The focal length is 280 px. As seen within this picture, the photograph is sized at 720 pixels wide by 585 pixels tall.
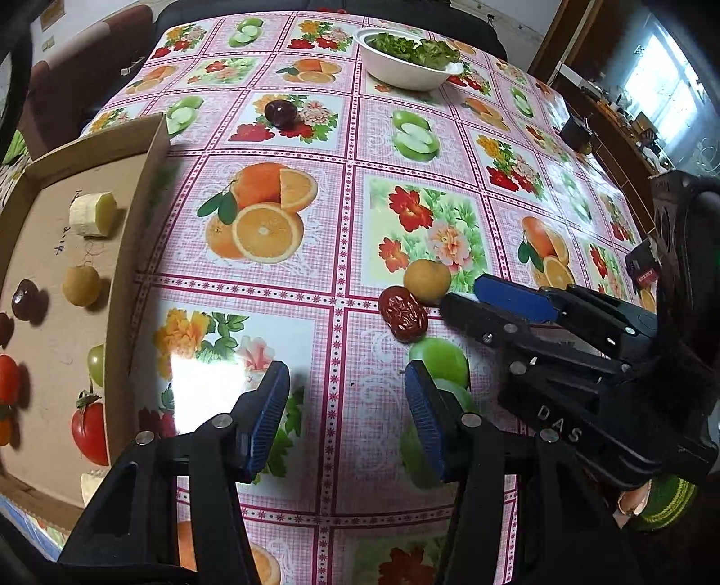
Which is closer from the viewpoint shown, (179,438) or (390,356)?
(179,438)

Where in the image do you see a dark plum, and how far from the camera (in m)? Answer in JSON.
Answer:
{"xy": [281, 113], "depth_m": 0.199}

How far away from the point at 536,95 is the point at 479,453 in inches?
25.70

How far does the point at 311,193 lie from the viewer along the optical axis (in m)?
0.186

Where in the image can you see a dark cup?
[574,131]

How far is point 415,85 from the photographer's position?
0.852 feet

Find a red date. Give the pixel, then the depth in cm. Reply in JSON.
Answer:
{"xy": [403, 313], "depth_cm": 15.0}

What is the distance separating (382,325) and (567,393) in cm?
10.4

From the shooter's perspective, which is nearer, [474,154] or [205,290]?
[205,290]

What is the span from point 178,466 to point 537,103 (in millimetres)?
679

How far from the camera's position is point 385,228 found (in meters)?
0.183

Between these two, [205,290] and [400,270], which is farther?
[400,270]

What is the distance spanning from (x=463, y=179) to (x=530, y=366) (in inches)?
7.40

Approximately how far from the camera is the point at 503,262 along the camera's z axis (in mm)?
189

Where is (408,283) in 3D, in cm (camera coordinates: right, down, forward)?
(3.6, -0.7, 16.1)

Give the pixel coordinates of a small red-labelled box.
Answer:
[644, 268]

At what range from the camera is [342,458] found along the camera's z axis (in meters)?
0.122

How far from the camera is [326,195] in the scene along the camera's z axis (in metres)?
0.187

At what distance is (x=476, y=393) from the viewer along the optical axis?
0.145 m

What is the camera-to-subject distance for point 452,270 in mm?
178

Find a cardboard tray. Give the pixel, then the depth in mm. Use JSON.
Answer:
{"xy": [122, 252], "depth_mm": 114}

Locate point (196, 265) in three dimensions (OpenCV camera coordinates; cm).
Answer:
(-9.2, -1.8, 15.2)

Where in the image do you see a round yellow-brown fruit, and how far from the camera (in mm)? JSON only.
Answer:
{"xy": [426, 280], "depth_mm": 155}
